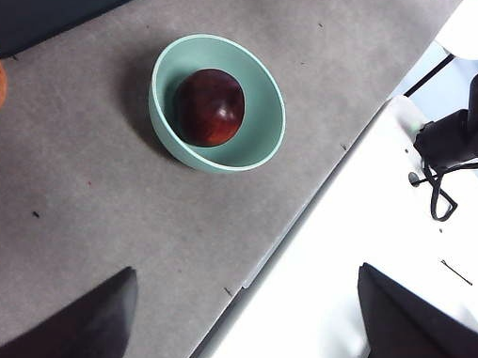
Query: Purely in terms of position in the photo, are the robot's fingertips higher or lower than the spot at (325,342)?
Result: higher
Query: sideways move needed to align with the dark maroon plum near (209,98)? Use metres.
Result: left: 0.032 metres
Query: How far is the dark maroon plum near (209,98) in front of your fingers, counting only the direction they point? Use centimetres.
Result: 23.3 centimetres
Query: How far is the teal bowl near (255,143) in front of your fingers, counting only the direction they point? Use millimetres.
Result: 260 millimetres
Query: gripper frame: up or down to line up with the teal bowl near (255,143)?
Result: down
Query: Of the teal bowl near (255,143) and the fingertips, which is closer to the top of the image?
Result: the teal bowl near (255,143)
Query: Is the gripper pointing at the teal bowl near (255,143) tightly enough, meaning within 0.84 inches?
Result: no
